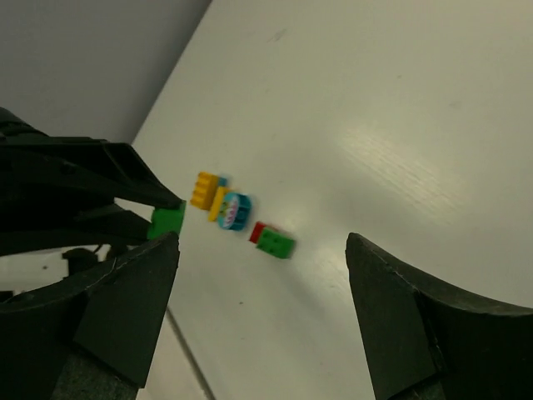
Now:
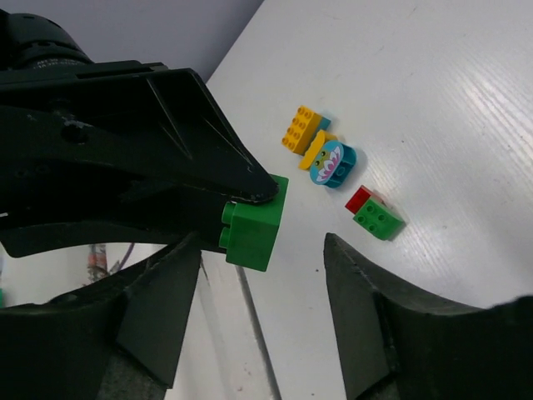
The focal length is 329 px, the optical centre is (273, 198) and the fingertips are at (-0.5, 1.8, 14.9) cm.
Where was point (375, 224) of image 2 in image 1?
[273, 247]
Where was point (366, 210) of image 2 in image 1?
[263, 237]
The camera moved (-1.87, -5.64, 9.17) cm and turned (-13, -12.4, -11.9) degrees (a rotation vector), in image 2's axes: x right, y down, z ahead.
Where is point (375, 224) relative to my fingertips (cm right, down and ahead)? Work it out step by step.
In image 1: (273, 247)
Lens distortion: small
Without the rotation = (273, 247) rotated by (13, 12.4, 11.9) degrees = (342, 179)
Parallax in y = 179 - 224 = -45 px
Pixels from centre = 179 - 198 = -19 px
Depth = (focal length × move down - pixels from centre × move ahead) / parallax = (329 × (-5.64) - (-19) × 9.17) / (-45) = (-1855.56 - (-174.23)) / (-45) = -1681.33 / (-45) = 37.4 cm
Right of the camera = (x - centre x) × depth / focal length = (375 - 273) × 37.4 / 329 = 11.6 cm
Down from the camera = (y - centre y) × depth / focal length = (224 - 198) × 37.4 / 329 = 3.0 cm
From the fingertips = (right, down, depth) - fingertips = (11.6, 3.0, 37.4) - (-0.5, 1.8, 14.9) = (12.1, 1.2, 22.5) cm
Between the fingers? no
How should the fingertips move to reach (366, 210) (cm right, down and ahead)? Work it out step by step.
In image 1: (263, 237)
Lens distortion: small
Without the rotation = (263, 237) rotated by (13, 12.4, 11.9) degrees = (335, 167)
Parallax in y = 167 - 210 = -43 px
Pixels from centre = 167 - 198 = -31 px
Depth = (focal length × move down - pixels from centre × move ahead) / parallax = (329 × (-5.64) - (-31) × 9.17) / (-43) = (-1855.56 - (-284.27)) / (-43) = -1571.29 / (-43) = 36.5 cm
Right of the camera = (x - centre x) × depth / focal length = (366 - 273) × 36.5 / 329 = 10.3 cm
Down from the camera = (y - centre y) × depth / focal length = (210 - 198) × 36.5 / 329 = 1.3 cm
From the fingertips = (right, down, depth) - fingertips = (10.3, 1.3, 36.5) - (-0.5, 1.8, 14.9) = (10.8, -0.5, 21.6) cm
Between the fingers? no
